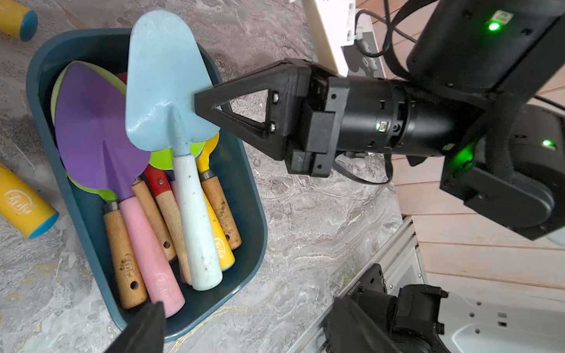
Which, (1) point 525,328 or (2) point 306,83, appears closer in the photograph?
(2) point 306,83

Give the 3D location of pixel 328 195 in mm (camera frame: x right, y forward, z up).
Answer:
(78, 489, -31)

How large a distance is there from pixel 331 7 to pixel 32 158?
0.258m

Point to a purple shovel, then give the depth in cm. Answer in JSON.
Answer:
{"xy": [99, 129], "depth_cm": 20.5}

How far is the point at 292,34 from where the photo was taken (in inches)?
18.04

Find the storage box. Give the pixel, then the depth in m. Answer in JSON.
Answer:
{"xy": [246, 186], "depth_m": 0.286}

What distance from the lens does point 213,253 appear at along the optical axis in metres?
0.189

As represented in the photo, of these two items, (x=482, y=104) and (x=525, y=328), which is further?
(x=525, y=328)

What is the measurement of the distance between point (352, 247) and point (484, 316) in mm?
197

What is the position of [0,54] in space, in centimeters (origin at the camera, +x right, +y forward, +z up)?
(-23.4, 18.3, 9.5)

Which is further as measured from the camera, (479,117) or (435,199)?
(435,199)

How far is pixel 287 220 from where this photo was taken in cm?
40.9

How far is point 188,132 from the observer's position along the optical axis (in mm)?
191

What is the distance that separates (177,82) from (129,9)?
0.168 metres

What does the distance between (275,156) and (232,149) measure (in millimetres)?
91

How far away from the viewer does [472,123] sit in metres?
0.201

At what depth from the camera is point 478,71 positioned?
16.5 cm

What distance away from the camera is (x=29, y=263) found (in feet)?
0.626

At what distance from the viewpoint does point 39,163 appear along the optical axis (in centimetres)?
19.8
